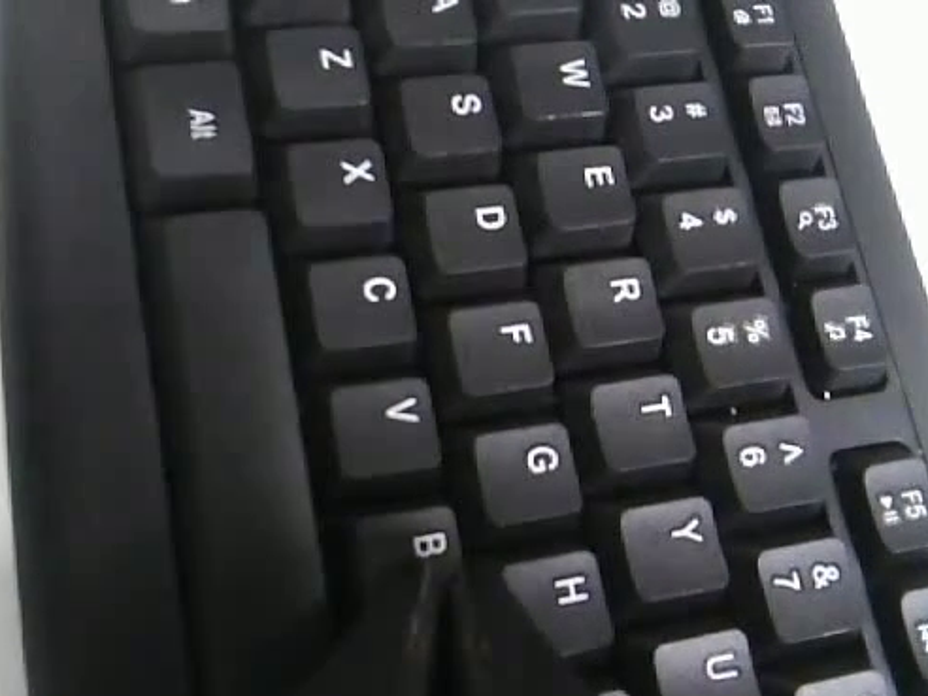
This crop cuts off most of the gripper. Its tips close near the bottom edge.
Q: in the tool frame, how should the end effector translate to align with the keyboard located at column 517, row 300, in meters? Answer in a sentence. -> That's 0.012 m right and 0.041 m up.
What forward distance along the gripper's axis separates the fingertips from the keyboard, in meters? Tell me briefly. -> 0.036 m.
